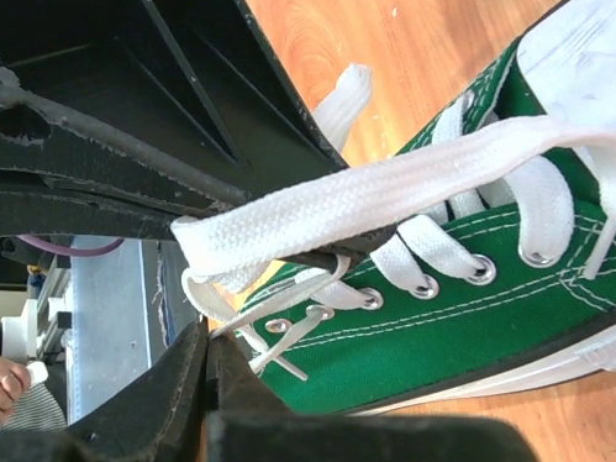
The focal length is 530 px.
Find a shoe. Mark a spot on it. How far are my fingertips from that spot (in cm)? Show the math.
Where the fingertips would meet: at (209, 336), depth ≈ 14.9 cm
Shoe: at (564, 195), depth ≈ 12.3 cm
Ahead = object depth - fingertip depth = 12.3 - 14.9 = -2.6 cm
Right of the fingertips ≈ 8.4 cm
Down from the fingertips ≈ -3.6 cm
Total distance = √(ahead² + right² + down²) = √((-2.6)² + 8.4² + (-3.6)²) = 9.5 cm
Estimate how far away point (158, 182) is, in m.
0.103
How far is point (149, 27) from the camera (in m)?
0.113
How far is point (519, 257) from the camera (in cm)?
13.7
